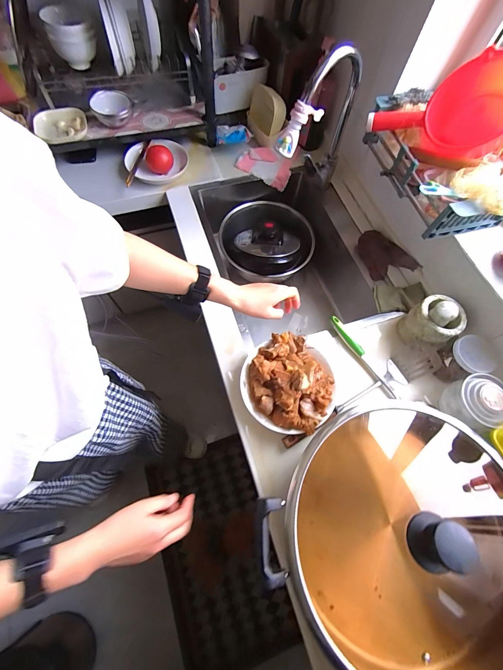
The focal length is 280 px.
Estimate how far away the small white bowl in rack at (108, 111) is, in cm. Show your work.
Endpoints: (89, 106), (132, 106)
Physical span ≈ 12.5 cm
Apparent span = 132 - 89 = 43 px
Depth = focal length × physical span / apparent span = 280 × 12.5 / 43 = 81.4 cm
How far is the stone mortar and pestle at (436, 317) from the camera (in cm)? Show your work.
Endpoints: (397, 323), (467, 323)
Physical span ≈ 16.0 cm
Apparent span = 467 - 397 = 70 px
Depth = focal length × physical span / apparent span = 280 × 16.0 / 70 = 64.0 cm
